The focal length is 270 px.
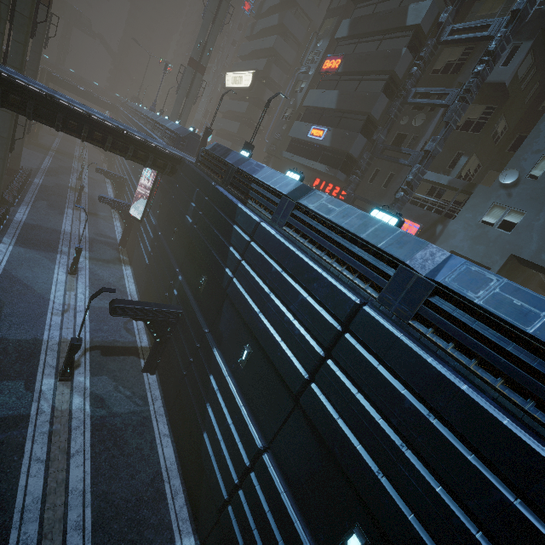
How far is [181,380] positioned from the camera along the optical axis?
14336 mm

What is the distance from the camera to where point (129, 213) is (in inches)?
1014

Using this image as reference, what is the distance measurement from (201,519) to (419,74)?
2874 cm

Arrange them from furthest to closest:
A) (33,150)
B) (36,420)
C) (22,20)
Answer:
(33,150) > (22,20) > (36,420)

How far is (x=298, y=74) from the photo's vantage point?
3075 centimetres

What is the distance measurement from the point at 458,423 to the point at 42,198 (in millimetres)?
40984

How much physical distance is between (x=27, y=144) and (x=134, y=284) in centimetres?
4292

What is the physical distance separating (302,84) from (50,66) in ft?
285

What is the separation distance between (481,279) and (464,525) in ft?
15.5

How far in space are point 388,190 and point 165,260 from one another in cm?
1770

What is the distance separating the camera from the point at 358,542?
6.28 m

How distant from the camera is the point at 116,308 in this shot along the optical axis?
44.6ft

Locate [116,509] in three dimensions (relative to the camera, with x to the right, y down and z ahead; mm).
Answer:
(-6102, 9261, 10641)

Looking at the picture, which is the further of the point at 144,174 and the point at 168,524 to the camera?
the point at 144,174

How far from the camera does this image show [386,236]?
7.96m

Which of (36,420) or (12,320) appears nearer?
(36,420)

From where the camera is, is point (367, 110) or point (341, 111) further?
point (341, 111)

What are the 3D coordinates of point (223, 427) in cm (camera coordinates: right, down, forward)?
(-193, 614, 1077)

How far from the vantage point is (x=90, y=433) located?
12523 mm

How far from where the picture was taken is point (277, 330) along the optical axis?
958cm

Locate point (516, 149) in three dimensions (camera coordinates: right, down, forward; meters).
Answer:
(17.44, -8.80, 19.48)

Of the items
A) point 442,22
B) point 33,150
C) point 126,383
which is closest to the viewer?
point 126,383

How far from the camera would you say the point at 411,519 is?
5551 mm
